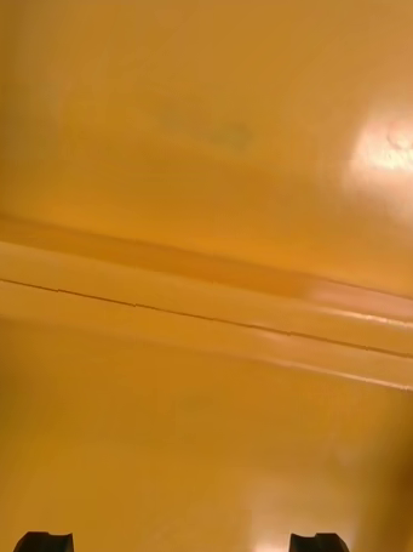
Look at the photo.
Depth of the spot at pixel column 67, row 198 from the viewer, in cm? 25.0cm
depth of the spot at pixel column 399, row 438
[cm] 28.8cm
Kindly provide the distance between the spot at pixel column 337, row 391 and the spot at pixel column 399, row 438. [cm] 5.2cm
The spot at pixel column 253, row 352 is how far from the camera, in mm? 203mm
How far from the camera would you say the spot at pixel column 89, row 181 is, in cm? 25.0cm
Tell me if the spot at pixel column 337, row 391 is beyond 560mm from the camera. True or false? false
